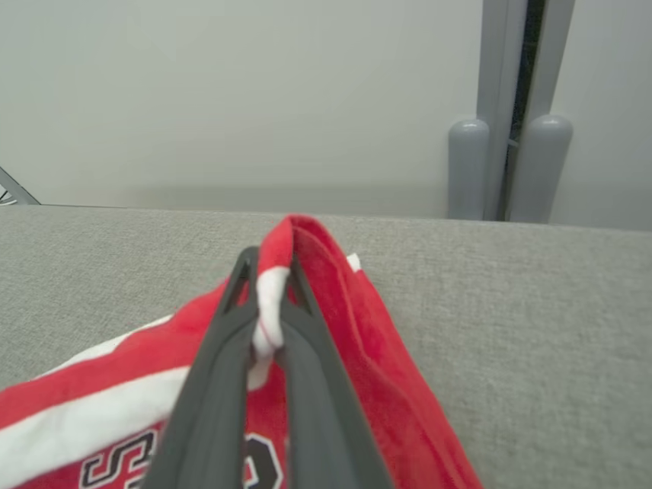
Prompt: Which is the more distant of the spot at 304,43 and the spot at 208,249? Reply in plain English.
Response: It's the spot at 304,43.

Prompt: For this image, determine the depth of the spot at 89,260. In cm, please. Reply in plain English.
Response: Approximately 22.7 cm.

Prompt: Tell me the distance from the camera to the grey vertical post at 503,97. In cm, please. Reply in plain English.
Response: 39.2 cm or so.

Prompt: How much is the distance from the grey vertical post at 503,97 to the spot at 89,260, in cm? Reply in plain English.
Response: Best guess: 40.1 cm.

Prompt: How much further from the camera does the spot at 163,198 appear to be than the spot at 539,257, in cm? Reply in plain English.
Response: Around 50.8 cm, I think.

Prompt: What's the z-distance of the spot at 276,152 from the camera, in cm? Reply in plain English.
Response: Roughly 51.1 cm.

Prompt: Distance of the spot at 650,436 from the lens, in cm? Reply in plain English.
Response: Its depth is about 11.7 cm.

Prompt: How far would I have to move to get from the spot at 276,152 to the spot at 304,43 in a straight line, in cm? Reply in plain English.
Response: About 15.9 cm.

